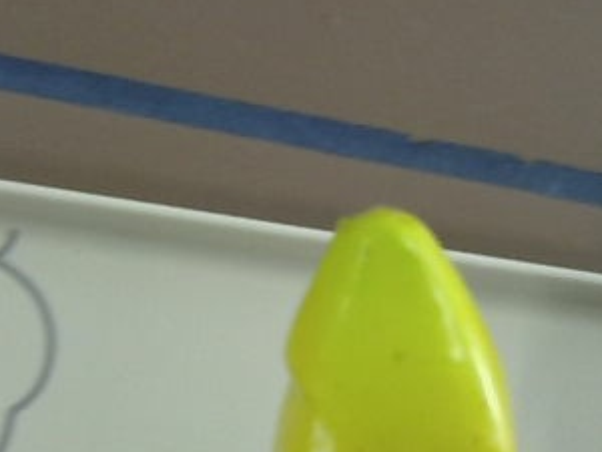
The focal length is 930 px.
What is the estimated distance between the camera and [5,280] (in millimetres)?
244

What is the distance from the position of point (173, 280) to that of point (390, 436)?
116mm

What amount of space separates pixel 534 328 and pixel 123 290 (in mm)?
112

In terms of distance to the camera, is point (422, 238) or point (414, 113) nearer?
point (422, 238)

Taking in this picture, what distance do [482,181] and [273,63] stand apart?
67 mm

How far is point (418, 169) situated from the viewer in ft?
0.853

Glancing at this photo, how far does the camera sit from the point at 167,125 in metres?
0.253

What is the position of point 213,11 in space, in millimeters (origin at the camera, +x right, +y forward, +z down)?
(-24, 257, -60)

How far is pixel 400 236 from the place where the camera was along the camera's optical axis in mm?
164

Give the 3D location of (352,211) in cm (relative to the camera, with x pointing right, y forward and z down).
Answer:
(1.4, 25.7, -0.4)

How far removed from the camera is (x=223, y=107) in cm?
25.5

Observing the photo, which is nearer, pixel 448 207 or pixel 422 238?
pixel 422 238

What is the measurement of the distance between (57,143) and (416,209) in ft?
0.326

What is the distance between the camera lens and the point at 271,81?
0.257 m

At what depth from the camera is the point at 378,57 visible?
261 mm

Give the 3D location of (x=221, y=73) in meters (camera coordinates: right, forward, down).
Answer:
(-0.022, 0.256, -0.042)

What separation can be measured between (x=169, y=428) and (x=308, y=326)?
100 millimetres

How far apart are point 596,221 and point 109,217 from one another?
13.5 centimetres

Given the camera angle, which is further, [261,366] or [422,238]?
[261,366]

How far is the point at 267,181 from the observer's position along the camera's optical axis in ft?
0.837

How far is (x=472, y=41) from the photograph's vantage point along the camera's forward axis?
264mm
